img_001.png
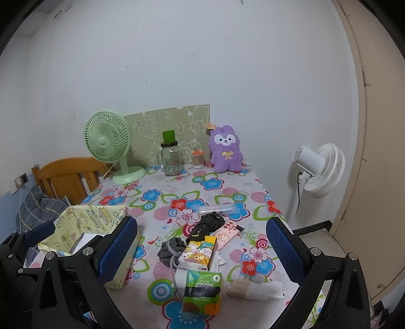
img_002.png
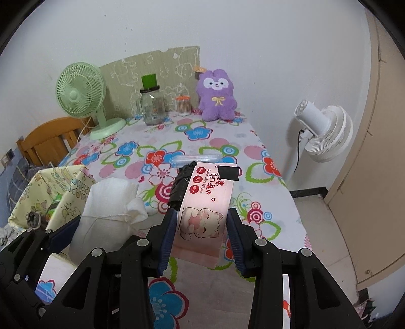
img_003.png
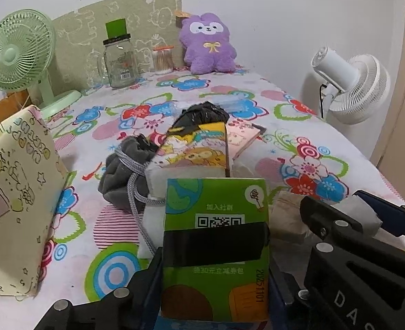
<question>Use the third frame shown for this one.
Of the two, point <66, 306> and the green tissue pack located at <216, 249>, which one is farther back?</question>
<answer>The green tissue pack located at <216, 249>.</answer>
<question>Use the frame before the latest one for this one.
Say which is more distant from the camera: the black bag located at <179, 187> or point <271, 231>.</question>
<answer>The black bag located at <179, 187>.</answer>
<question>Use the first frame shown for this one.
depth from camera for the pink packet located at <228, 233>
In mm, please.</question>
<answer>Approximately 328 millimetres.</answer>
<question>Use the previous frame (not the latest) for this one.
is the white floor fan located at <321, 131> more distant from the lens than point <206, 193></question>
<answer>Yes.</answer>
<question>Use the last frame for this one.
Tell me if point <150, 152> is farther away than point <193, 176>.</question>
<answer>Yes.</answer>
